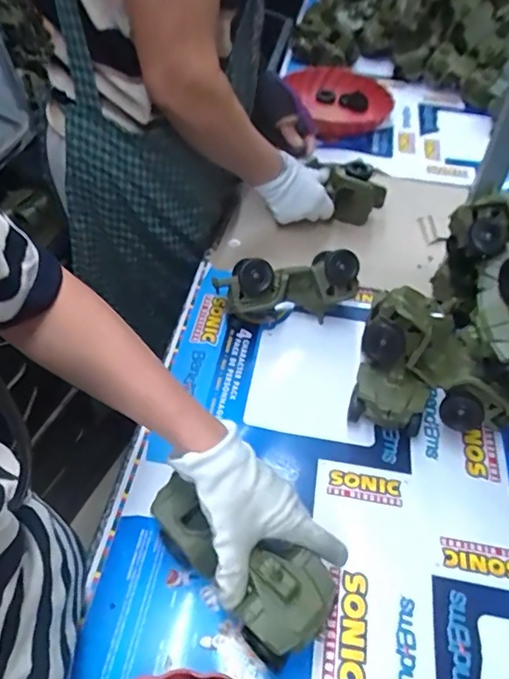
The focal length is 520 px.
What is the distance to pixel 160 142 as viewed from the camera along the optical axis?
2.161ft

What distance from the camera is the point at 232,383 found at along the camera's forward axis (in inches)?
25.46

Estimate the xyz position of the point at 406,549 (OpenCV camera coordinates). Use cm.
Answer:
(15.1, 20.8, 52.0)

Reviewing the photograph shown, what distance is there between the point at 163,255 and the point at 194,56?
0.306 metres

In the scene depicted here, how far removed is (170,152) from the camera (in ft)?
2.200

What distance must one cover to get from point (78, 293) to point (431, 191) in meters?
0.683

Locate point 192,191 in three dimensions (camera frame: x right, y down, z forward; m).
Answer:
(-0.086, -0.206, 0.727)

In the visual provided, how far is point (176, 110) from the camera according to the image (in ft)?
1.921

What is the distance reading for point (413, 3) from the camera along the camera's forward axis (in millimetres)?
1228

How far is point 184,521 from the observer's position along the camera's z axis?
46.1cm

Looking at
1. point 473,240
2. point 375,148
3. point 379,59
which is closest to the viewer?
point 473,240

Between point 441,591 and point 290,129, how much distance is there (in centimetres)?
68.4

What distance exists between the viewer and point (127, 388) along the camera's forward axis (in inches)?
16.44

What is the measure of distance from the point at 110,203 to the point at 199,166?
13.3cm

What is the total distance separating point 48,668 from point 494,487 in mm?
460

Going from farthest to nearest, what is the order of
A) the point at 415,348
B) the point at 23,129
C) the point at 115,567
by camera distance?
the point at 23,129 > the point at 415,348 > the point at 115,567

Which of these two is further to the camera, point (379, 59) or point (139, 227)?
point (379, 59)

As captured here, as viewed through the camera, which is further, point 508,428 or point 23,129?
point 23,129

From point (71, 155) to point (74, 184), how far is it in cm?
4.1

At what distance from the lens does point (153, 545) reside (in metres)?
0.518

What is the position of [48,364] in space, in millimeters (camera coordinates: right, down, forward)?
(-165, 20, 420)

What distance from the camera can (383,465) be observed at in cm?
58.1

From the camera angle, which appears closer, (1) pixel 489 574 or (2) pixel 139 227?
(1) pixel 489 574
